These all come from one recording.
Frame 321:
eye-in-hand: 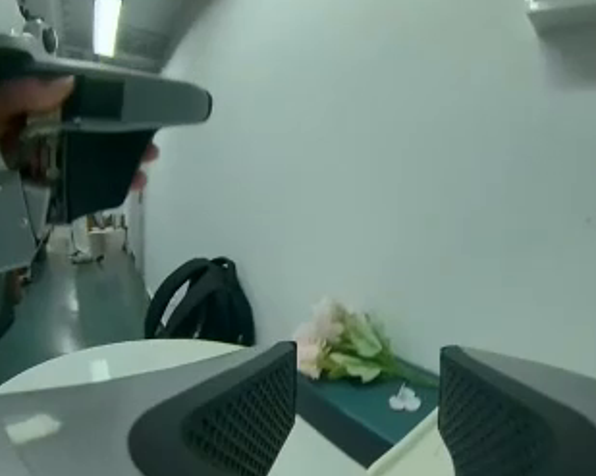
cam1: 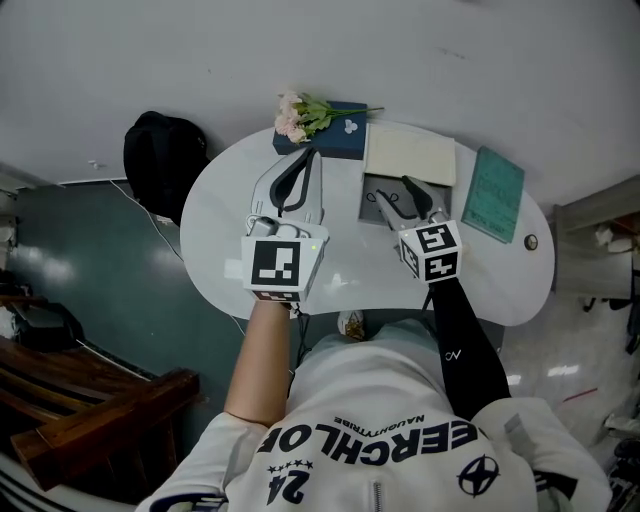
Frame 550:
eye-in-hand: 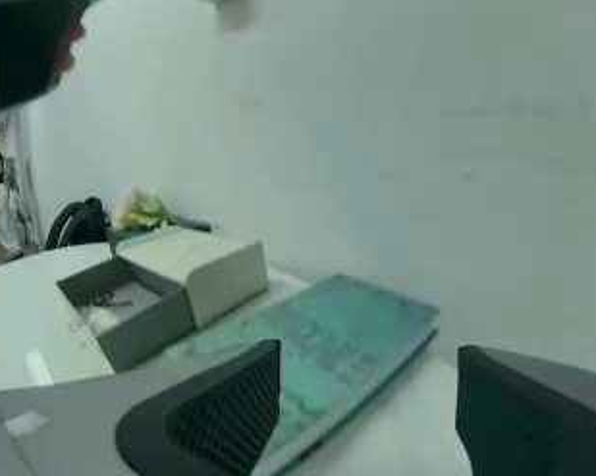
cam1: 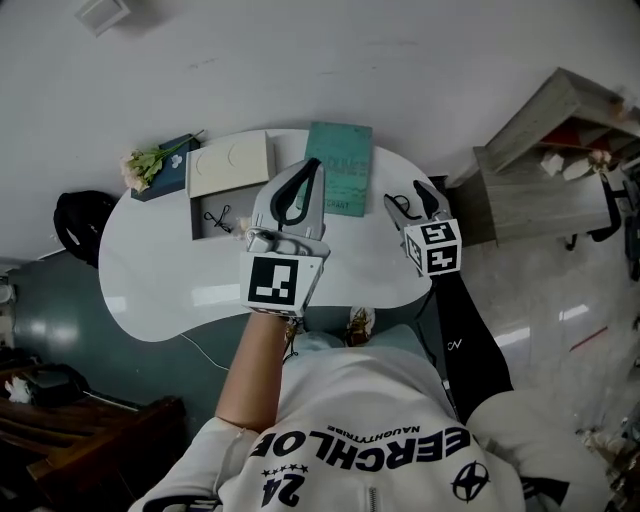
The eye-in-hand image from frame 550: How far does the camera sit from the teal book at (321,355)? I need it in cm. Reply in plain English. It's 26.7 centimetres away.
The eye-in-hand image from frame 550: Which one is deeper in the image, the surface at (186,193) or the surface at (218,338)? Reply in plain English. The surface at (186,193) is farther.
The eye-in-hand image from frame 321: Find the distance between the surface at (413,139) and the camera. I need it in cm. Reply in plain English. It's 38.2 centimetres away.
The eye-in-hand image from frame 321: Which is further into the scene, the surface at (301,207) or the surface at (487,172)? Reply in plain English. I think the surface at (301,207).
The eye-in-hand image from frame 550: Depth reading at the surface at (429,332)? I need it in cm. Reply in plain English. Approximately 29.9 centimetres.
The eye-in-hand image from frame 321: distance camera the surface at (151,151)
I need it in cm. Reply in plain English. About 18.6 centimetres from the camera.
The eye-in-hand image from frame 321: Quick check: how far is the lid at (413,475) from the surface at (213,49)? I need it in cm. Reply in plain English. Close to 153.0 centimetres.
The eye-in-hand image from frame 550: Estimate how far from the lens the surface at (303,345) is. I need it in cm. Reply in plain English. Around 28.4 centimetres.
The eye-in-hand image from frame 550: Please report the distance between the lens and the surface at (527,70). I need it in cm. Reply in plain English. Approximately 23.3 centimetres.
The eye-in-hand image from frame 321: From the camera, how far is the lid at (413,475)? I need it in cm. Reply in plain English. Roughly 21.4 centimetres from the viewpoint.
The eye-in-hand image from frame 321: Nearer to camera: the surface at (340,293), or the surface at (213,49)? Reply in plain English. That would be the surface at (340,293).
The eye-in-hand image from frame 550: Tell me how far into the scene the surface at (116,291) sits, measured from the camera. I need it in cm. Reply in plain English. Its depth is about 49.8 centimetres.
